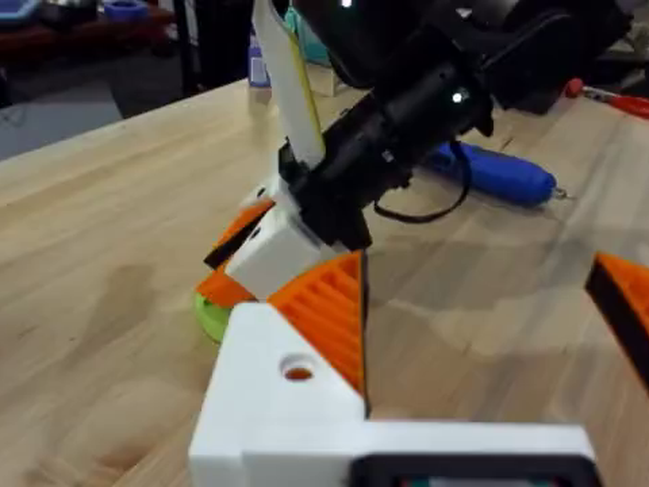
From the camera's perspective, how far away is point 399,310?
40.4 centimetres

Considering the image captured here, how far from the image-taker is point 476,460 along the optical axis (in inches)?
3.30

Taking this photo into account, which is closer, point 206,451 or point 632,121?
point 206,451

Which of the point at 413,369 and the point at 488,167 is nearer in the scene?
the point at 413,369

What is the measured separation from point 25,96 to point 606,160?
157.0 cm

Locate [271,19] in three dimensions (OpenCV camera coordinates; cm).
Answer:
(-2.7, -11.6, 26.0)

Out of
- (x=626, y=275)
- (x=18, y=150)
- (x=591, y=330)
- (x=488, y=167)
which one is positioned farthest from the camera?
(x=18, y=150)

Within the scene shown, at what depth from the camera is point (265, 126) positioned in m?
0.678

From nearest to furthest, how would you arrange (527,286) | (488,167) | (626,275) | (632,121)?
(626,275), (527,286), (488,167), (632,121)

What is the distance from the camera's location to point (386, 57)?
0.874ft

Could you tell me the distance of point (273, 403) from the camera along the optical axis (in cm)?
10.5

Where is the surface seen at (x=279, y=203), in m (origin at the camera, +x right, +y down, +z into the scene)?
(-0.027, -0.024, 0.304)

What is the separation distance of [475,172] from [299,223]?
12.21 inches

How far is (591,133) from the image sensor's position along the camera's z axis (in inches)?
27.78

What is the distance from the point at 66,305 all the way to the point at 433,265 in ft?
1.008

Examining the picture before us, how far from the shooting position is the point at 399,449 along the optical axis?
8.8 centimetres

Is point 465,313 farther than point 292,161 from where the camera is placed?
Yes

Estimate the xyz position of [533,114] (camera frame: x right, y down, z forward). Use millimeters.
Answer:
(329, -203, 756)

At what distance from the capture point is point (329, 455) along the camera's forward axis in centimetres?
9.0

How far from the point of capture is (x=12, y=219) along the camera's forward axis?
0.488 metres

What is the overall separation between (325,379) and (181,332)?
29.2cm

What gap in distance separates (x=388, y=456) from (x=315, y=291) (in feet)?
0.231

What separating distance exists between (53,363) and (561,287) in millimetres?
413
